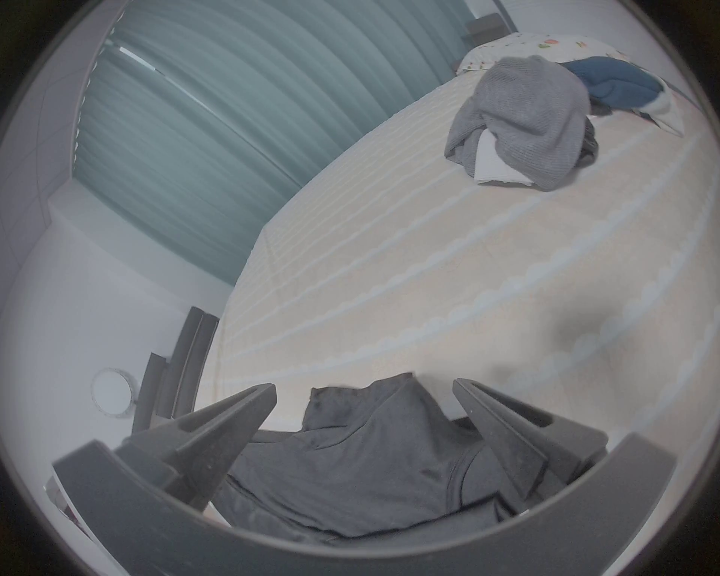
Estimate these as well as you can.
Q1. Nearer to camera: the surface at (455, 435), or the surface at (372, 433)?
A1. surface at (455, 435)

Q2. Depth estimate for the surface at (477, 362), please. Answer in cm. Digits only.
A2. 14.5

Q3. Taking 300cm as the threshold, is the surface at (235, 209) beyond it from the camera? Reply YES or NO.
A3. NO.

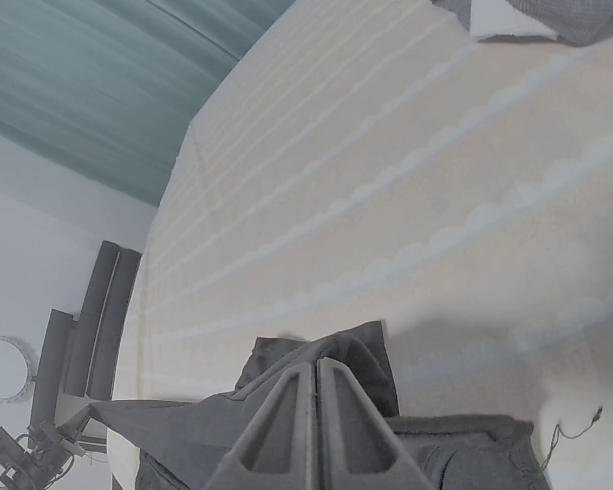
Q4. Nearer to camera: the surface at (540, 153), or the surface at (79, 97)?
A4. surface at (540, 153)

Q5. Depth estimate for the surface at (297, 100), please. Answer in cm. Digits only.
A5. 43.2

Q6. Taking 300cm as the threshold, is the surface at (83, 377) beyond it from the camera? Reply YES or NO.
A6. NO.

